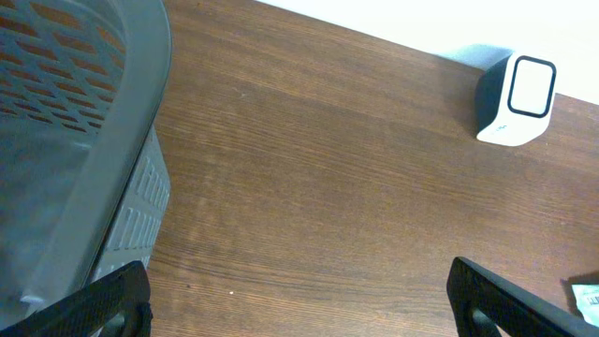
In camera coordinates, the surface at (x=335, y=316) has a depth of 388 mm.
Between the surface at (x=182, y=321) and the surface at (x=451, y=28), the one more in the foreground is the surface at (x=182, y=321).
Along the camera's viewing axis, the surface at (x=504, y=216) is 478 mm out.
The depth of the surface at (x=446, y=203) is 462 mm.
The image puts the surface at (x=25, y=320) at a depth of 63 mm.
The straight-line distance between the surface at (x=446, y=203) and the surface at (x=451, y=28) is 271 mm.
